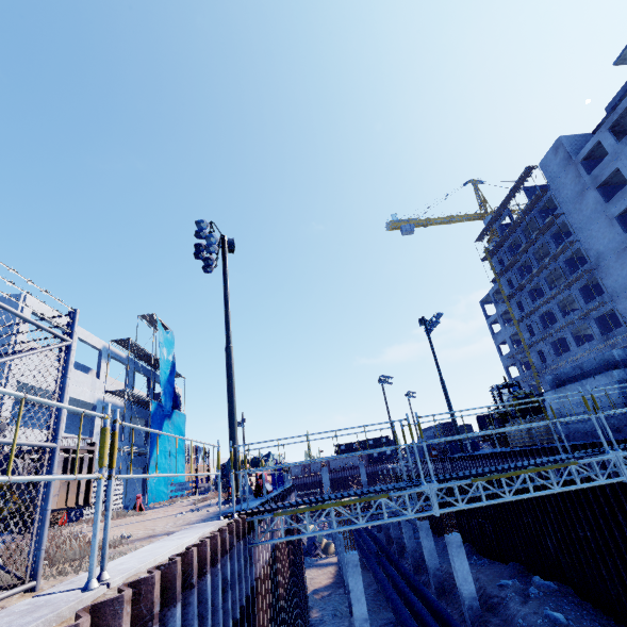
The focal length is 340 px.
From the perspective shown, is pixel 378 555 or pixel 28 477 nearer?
pixel 28 477

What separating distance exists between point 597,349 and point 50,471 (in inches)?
1963

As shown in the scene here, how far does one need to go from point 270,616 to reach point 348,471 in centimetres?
6436

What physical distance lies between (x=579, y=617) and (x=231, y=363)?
16748mm

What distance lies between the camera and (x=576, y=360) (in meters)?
41.7

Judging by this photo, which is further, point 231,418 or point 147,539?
point 231,418

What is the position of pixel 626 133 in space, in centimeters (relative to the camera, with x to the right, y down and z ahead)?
(3348, -1917, 3624)

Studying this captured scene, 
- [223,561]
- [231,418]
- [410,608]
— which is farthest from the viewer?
[410,608]

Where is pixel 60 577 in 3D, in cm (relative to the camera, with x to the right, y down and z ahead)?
(-269, 281, 361)

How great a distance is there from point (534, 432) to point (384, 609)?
15850mm

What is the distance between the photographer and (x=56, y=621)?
2.16 meters

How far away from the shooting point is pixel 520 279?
50.7m

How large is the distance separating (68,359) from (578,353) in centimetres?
4935

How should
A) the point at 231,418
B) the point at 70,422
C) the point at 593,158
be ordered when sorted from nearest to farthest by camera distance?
the point at 231,418
the point at 70,422
the point at 593,158

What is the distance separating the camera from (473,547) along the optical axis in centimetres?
2346

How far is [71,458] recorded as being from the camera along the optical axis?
38.6 feet

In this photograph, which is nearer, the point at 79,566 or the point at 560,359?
the point at 79,566

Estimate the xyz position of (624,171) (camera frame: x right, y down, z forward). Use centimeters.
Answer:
(3080, -1396, 3348)

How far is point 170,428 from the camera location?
3153cm

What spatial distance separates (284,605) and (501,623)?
1056 cm

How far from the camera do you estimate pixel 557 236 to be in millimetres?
44315

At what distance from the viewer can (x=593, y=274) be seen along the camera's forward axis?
38.2m

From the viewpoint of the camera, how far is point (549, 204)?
1794 inches
